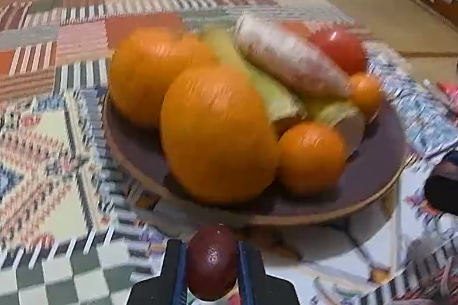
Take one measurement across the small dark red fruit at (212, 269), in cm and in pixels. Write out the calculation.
Physical span: about 2.6 cm
Endpoints: (212, 226), (212, 301)
Span in pixels = 301 - 226 = 75 px
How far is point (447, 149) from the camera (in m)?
0.246
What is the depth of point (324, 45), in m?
0.233
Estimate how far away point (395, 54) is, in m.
0.806
